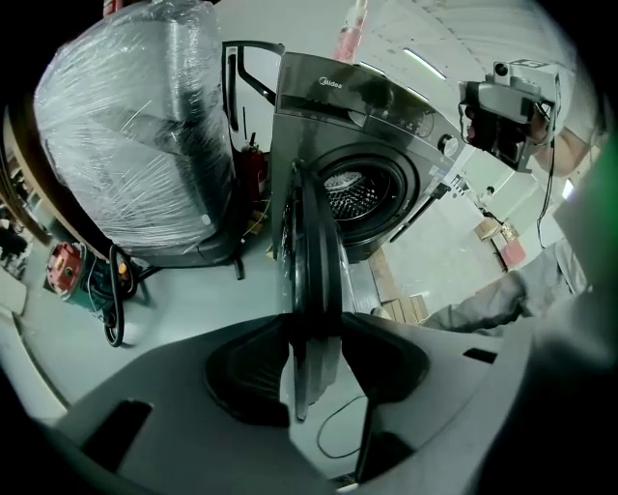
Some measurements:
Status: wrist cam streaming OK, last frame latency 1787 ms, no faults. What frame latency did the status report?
1787 ms
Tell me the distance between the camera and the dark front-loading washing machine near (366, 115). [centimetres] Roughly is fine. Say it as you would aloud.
twenty-five centimetres
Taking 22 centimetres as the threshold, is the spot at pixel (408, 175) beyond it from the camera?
yes
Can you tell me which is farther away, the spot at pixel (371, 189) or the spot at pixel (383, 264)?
the spot at pixel (383, 264)
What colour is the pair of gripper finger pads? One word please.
Black
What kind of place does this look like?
It looks like an indoor workshop or storage area with a light grey floor.
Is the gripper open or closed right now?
Partly open, around the door
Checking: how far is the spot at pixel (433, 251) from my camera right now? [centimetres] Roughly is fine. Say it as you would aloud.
one hundred fifty-six centimetres
